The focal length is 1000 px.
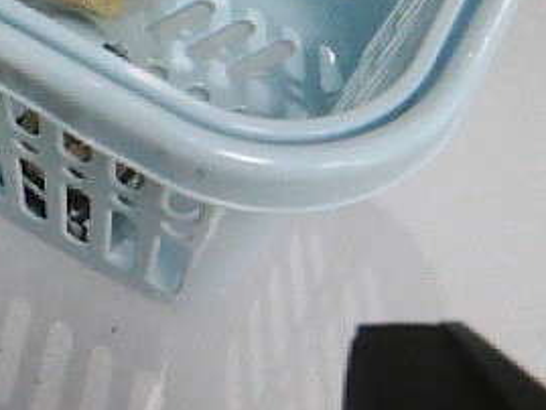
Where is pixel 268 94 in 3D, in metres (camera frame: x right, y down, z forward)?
(-0.002, -0.050, 0.458)

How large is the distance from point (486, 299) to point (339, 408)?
0.083 metres

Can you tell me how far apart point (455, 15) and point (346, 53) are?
208 mm

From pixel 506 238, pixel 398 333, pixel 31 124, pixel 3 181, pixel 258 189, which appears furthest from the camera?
pixel 506 238

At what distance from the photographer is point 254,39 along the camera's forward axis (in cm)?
47.2

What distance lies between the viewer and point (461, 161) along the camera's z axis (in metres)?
0.474

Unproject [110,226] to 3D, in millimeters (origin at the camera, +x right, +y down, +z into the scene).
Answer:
(-58, 8, 357)

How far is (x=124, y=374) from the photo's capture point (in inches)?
15.55

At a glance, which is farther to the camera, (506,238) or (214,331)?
(506,238)

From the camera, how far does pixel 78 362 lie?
39.3 centimetres

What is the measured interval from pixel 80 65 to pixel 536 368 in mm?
271

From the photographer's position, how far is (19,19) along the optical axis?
23.8 cm

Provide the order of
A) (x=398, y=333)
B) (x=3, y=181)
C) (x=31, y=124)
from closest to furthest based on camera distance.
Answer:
(x=398, y=333) → (x=31, y=124) → (x=3, y=181)

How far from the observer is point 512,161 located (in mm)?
480

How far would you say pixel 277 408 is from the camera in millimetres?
404

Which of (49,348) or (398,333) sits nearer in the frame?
(398,333)

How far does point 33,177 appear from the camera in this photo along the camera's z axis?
38.0cm

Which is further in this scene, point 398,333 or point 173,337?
point 173,337

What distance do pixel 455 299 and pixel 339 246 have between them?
0.052 meters

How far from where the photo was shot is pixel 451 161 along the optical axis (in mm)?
473

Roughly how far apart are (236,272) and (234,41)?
0.375ft

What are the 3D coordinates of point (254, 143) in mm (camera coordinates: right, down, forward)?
(-4, -14, 235)

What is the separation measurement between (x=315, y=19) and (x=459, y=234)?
11.9 centimetres
